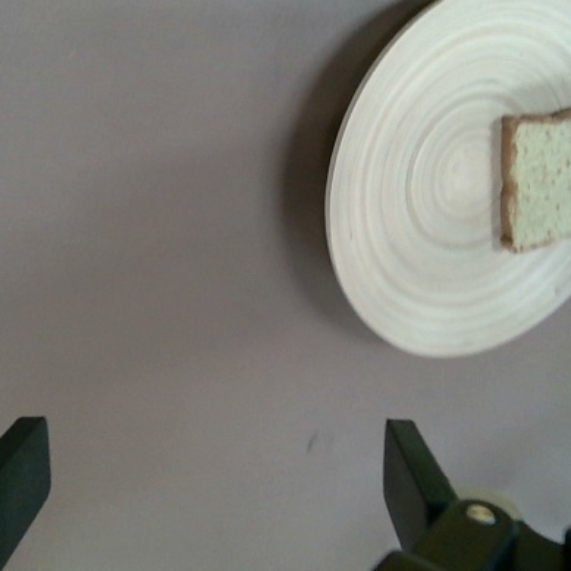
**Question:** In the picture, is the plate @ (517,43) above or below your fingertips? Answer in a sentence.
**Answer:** In the picture, the plate @ (517,43) is above the fingertips.

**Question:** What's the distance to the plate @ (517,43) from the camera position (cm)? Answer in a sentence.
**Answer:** The plate has a depth from the camera of 43 cm.

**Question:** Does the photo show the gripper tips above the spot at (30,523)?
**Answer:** Yes.

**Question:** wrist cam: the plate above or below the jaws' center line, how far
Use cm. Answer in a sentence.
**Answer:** The end-effector-frame vertical offset from the gripper line to the plate comes out to 18 cm up.

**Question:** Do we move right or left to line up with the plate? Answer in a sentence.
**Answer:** Relative to the end effector, the plate falls on the right.

